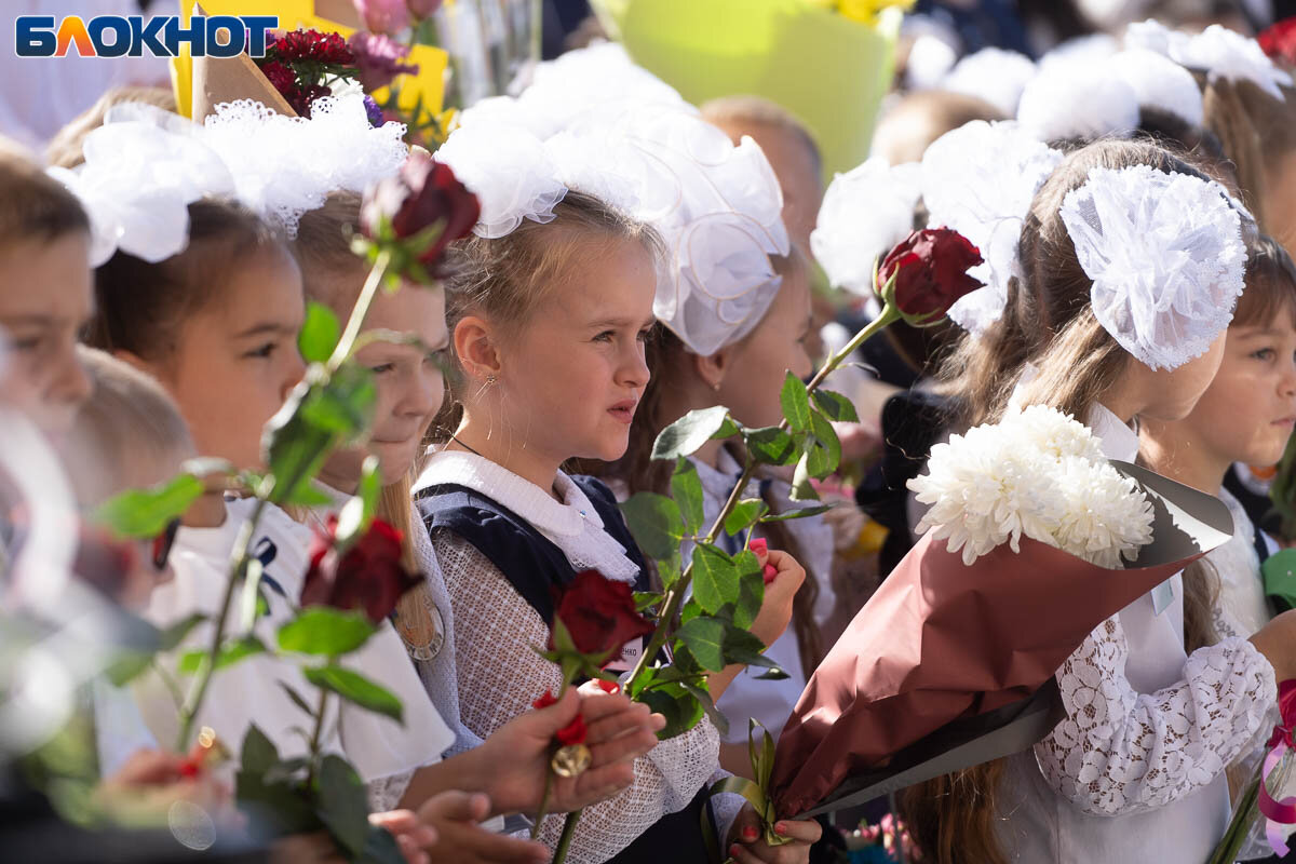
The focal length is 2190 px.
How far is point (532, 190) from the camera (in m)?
1.628
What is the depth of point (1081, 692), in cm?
161.2
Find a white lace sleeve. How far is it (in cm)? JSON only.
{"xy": [1149, 726], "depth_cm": 163.6}
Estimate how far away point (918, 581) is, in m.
1.538
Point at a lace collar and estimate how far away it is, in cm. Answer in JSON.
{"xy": [538, 509], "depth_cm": 163.1}
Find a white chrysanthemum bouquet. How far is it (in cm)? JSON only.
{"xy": [1033, 491], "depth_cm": 147.7}
